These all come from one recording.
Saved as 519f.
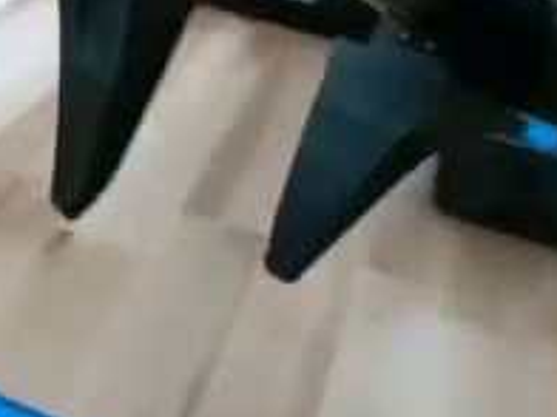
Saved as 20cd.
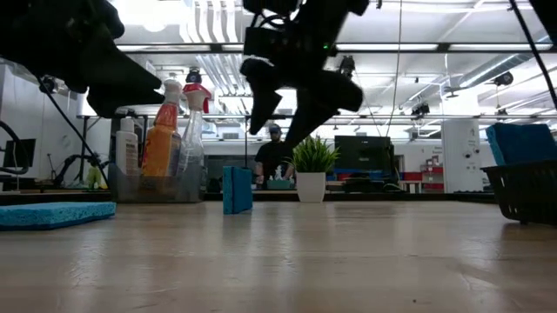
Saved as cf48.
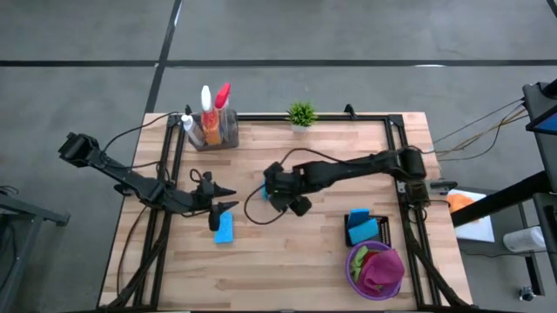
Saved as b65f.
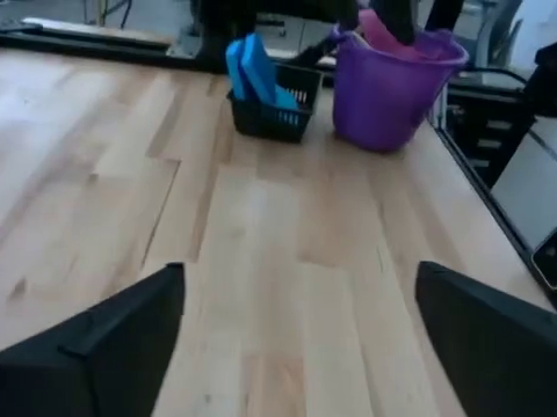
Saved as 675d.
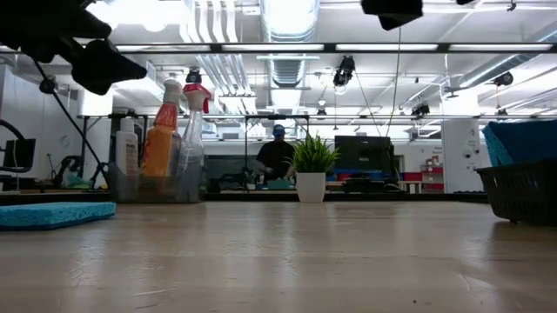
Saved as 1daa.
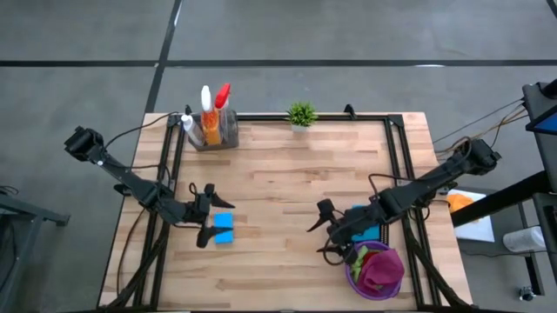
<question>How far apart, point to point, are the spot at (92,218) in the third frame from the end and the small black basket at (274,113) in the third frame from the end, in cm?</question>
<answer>24.7 centimeters.</answer>
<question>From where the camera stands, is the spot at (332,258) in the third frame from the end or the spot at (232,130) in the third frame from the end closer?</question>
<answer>The spot at (332,258) in the third frame from the end.</answer>
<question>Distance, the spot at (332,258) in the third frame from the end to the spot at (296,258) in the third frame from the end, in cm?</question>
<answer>3.4 centimeters.</answer>
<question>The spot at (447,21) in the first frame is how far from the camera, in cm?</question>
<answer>26.1 centimeters.</answer>
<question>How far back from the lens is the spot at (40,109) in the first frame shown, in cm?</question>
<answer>49.6 centimeters.</answer>
